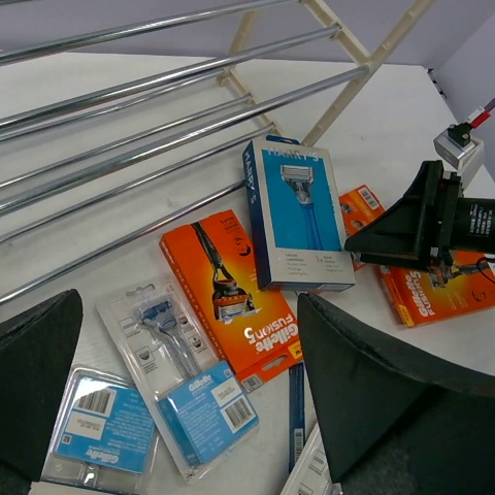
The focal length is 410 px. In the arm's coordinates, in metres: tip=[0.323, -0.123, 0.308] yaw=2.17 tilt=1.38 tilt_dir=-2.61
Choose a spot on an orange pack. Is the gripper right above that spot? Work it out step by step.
Orange pack: pixel (251, 325)
Going straight down, the gripper lands at: (115, 397)
Error right in the image ≈ 0.139 m
Error up in the image ≈ 0.083 m
Image right, in the arm's axes = (cos(yaw), sin(yaw)) = (cos(2.17), sin(2.17)) = (-0.564, 0.826)
Image up, in the arm's axes = (-sin(yaw), cos(yaw)) = (-0.826, -0.564)
Move = error right * image right + error up * image up = 0.139 * (-0.564, 0.826) + 0.083 * (-0.826, -0.564) = (-0.147, 0.068) m
New position = tip + move = (0.323, -0.123) + (-0.147, 0.068) = (0.176, -0.055) m
Length of the move = sqrt((-0.147)^2 + 0.068^2) = 0.162 m
Lined up (within 0.02 m)? 0.162 >= 0.02, so no
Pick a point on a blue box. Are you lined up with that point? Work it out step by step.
Blue box: pixel (209, 413)
Going straight down, the gripper lands at: (115, 397)
Error right in the image ≈ 0.089 m
Error up in the image ≈ -0.011 m
Image right, in the arm's axes = (cos(yaw), sin(yaw)) = (cos(2.17), sin(2.17)) = (-0.564, 0.826)
Image up, in the arm's axes = (-sin(yaw), cos(yaw)) = (-0.826, -0.564)
Move = error right * image right + error up * image up = 0.089 * (-0.564, 0.826) + (-0.011) * (-0.826, -0.564) = (-0.041, 0.080) m
New position = tip + move = (0.323, -0.123) + (-0.041, 0.080) = (0.282, -0.043) m
Length of the move = sqrt((-0.041)^2 + 0.080^2) = 0.090 m
Lined up (within 0.02 m)? 0.090 >= 0.02, so no
